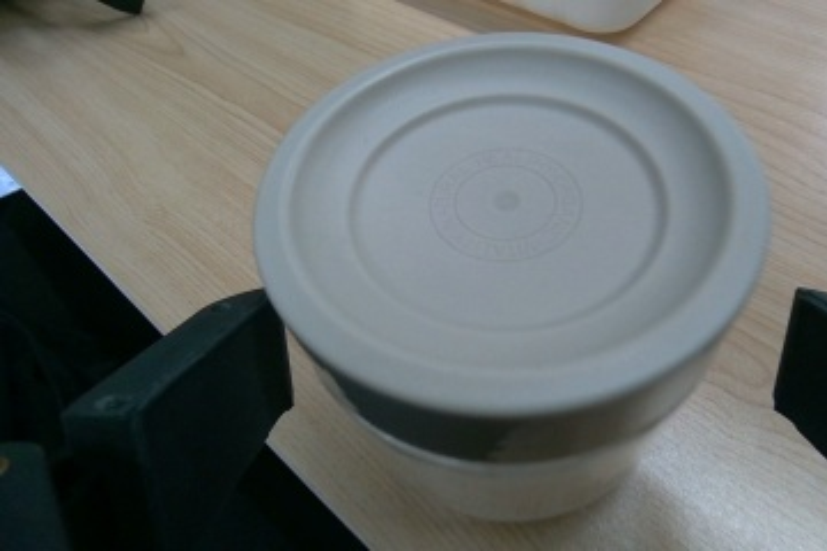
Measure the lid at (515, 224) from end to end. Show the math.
Real size ≈ 7.7 cm
Edge pixels: (256, 224), (766, 224)
Size in the image = 766 - 256 = 510 px
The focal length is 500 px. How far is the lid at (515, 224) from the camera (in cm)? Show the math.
Distance = focal length × real size / size in the image = 500 × 7.7 / 510 = 7.5 cm
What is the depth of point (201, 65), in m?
0.261
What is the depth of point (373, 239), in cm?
8.1
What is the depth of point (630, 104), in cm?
9.0
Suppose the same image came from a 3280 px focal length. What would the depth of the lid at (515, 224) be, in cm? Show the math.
Distance = focal length × real size / size in the image = 3280 × 7.7 / 510 = 49.5 cm
